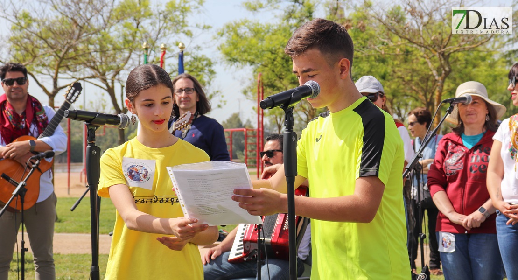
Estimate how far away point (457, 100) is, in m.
4.246
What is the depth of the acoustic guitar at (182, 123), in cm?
468.0
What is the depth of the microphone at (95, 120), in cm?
250.6
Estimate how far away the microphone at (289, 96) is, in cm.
194.1
